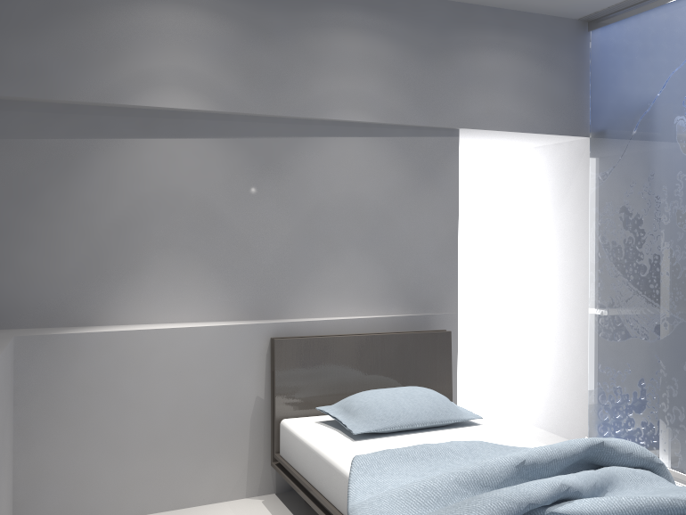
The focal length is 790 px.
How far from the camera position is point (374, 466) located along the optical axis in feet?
9.98

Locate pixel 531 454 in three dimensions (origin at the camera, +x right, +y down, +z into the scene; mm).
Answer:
(680, 711, 2849)

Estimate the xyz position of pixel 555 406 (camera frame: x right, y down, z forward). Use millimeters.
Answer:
(1459, 1024, 5409)

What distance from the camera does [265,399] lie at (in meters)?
4.17

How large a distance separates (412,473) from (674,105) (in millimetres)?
2625

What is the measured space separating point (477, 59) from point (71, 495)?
3224 millimetres

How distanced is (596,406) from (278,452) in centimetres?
212

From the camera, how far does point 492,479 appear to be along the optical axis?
8.97ft

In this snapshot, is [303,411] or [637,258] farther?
[637,258]

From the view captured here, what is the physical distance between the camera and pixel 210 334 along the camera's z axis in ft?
13.2

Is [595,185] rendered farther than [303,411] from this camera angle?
Yes

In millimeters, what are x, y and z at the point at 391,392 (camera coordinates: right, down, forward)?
(242, 669, 3940)

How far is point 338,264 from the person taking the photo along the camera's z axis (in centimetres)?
444

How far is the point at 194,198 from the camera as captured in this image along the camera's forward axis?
415 centimetres

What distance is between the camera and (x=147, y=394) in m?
3.89

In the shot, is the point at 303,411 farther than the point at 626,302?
No

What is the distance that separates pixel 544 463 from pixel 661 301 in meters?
1.96

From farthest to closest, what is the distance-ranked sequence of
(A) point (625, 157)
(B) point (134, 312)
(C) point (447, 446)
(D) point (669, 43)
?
(A) point (625, 157), (D) point (669, 43), (B) point (134, 312), (C) point (447, 446)

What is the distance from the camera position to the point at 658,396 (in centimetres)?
445

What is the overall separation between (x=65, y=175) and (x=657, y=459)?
9.72 feet

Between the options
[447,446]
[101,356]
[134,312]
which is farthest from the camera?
[134,312]

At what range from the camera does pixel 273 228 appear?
430cm

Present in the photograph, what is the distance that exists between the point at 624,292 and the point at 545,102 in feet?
4.18
